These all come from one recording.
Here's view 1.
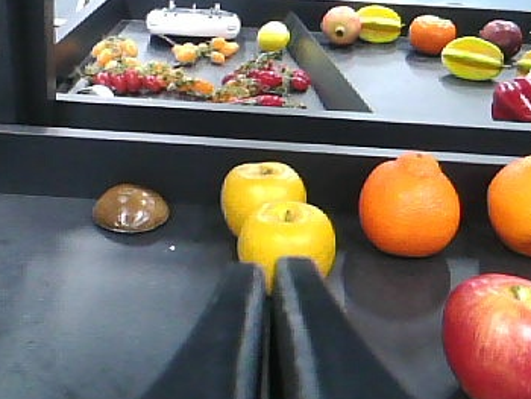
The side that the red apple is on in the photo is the right.
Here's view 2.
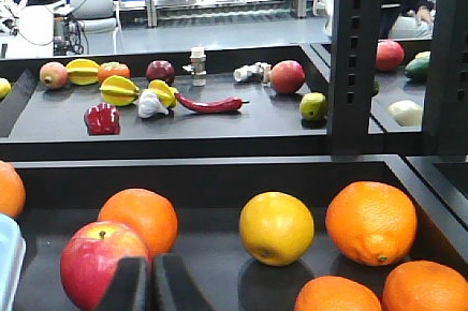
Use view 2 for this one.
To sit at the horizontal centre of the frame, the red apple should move right.
